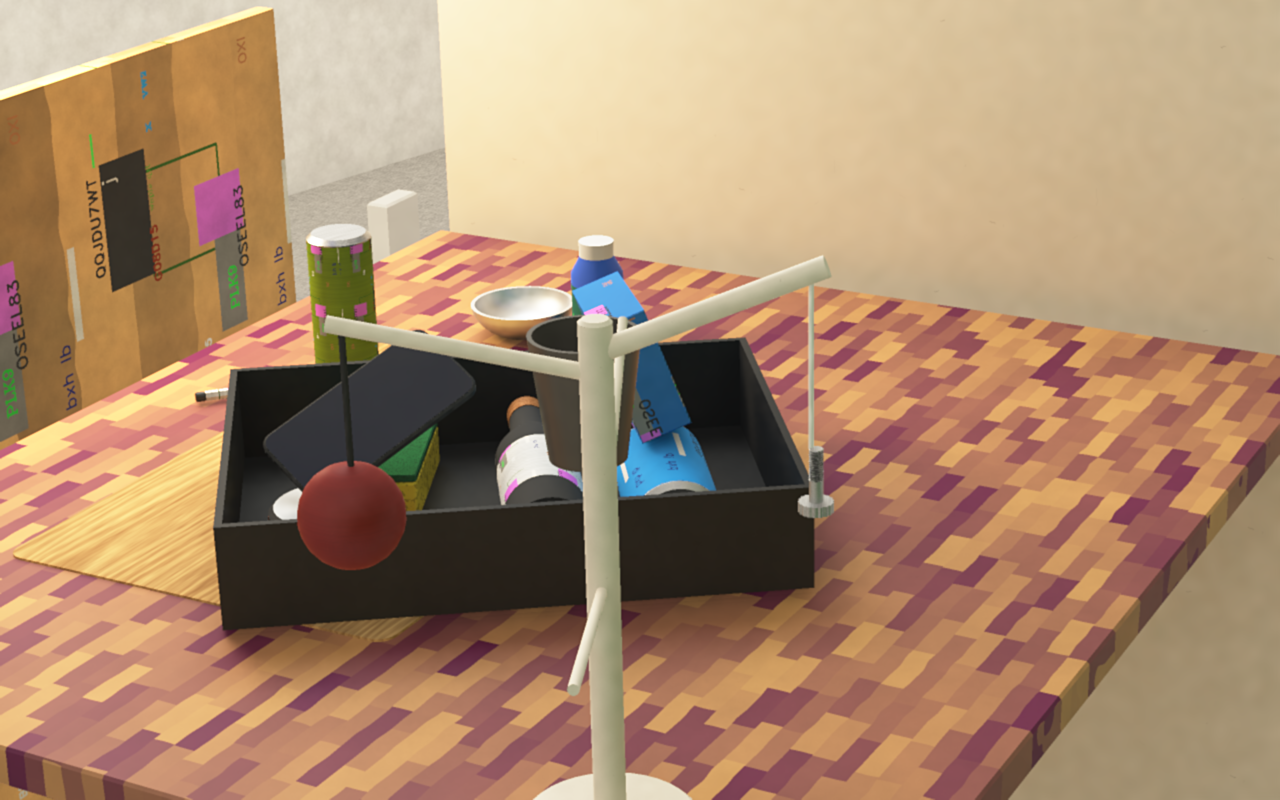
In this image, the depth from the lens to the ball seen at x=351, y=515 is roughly 1.3 m.
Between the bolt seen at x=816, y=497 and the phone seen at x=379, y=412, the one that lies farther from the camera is the phone.
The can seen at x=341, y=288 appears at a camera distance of 2.0 m.
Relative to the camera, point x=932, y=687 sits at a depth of 1.6 m.
